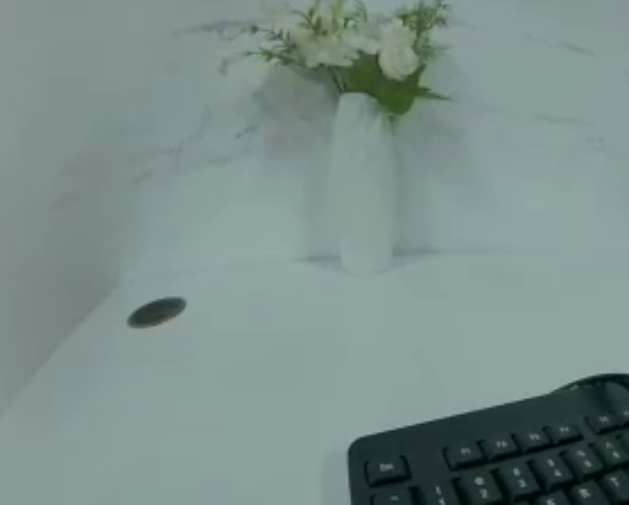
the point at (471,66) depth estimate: 425 mm.
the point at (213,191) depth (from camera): 482 mm.
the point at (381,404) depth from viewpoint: 213 mm.
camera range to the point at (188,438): 208 mm.
